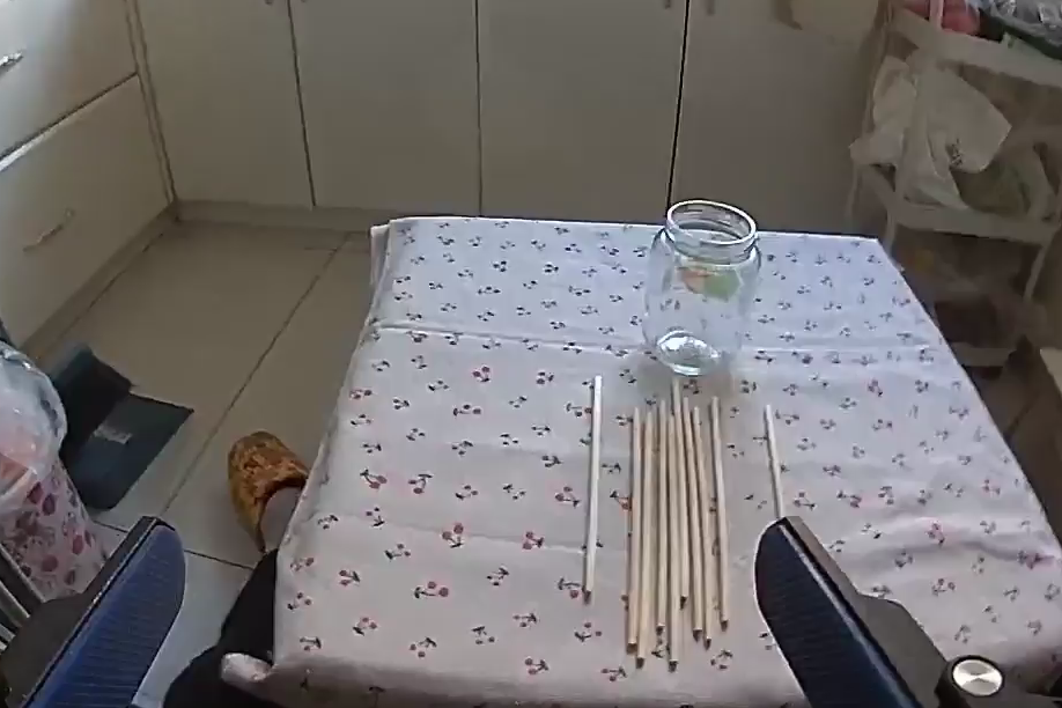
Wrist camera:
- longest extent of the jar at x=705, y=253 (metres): 0.132
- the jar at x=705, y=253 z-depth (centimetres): 48.5
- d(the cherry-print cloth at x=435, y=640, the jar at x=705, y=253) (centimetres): 31.4
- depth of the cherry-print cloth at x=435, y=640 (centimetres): 36.9
